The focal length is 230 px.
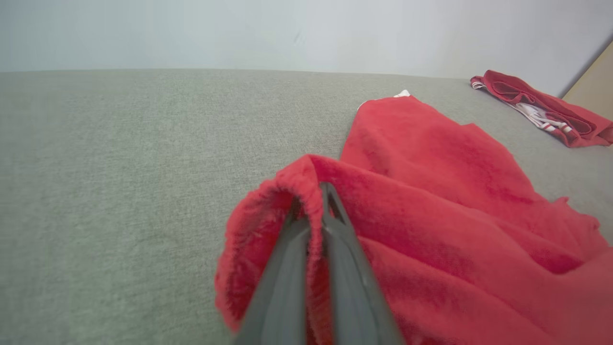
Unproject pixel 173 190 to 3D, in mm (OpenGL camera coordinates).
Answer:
(-81, -5, -140)

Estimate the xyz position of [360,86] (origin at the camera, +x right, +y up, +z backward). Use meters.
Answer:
(0.073, 0.130, -0.311)

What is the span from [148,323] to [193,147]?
11.3 cm

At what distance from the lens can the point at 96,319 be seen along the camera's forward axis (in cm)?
9.3

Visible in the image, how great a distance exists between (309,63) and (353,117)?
1.117ft

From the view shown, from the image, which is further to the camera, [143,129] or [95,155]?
[143,129]

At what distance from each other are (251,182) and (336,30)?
47.1 cm

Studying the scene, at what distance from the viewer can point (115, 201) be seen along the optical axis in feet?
0.425

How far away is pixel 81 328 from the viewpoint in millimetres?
90

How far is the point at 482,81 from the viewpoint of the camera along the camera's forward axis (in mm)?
413

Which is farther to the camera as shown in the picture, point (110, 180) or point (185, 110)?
point (185, 110)

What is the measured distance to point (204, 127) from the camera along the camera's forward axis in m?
0.185

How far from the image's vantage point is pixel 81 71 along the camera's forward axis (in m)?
0.237

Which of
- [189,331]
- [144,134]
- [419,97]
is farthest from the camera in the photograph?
[419,97]

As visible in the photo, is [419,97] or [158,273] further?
[419,97]

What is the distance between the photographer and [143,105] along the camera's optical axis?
0.647ft

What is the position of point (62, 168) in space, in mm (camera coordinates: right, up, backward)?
(-154, 9, -139)

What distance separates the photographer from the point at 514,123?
31.5cm

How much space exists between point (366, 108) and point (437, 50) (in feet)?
1.824

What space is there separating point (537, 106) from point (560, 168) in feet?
0.530

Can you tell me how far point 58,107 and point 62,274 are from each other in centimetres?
16.3

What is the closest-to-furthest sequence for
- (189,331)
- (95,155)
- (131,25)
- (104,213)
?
(189,331) < (104,213) < (95,155) < (131,25)

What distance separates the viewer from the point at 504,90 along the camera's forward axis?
0.385 meters
